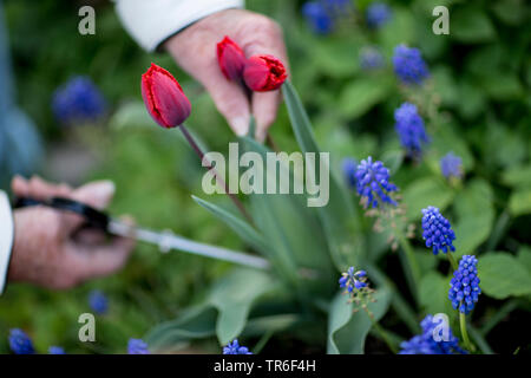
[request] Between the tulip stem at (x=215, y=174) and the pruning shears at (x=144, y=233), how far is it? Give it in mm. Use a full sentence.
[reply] Taking depth into account, the pruning shears at (x=144, y=233) and the tulip stem at (x=215, y=174) are 191 mm apart.
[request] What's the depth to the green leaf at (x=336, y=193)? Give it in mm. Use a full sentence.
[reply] Relative to the camera, the green leaf at (x=336, y=193) sits at a depth of 649 mm.
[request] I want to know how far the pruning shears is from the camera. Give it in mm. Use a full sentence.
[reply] The pruning shears appear at a camera distance of 749 mm.
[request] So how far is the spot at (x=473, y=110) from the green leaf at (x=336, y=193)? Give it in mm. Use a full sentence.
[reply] The distance separating the spot at (x=473, y=110) and the green leaf at (x=336, y=193) is roughly 220 mm.
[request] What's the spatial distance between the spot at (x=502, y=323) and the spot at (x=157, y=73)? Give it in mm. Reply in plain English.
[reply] Straight-line distance, the spot at (x=502, y=323) to the spot at (x=157, y=73): 345 mm.
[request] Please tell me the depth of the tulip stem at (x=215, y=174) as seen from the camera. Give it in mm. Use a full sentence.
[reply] The tulip stem at (x=215, y=174) is at a depth of 584 mm.
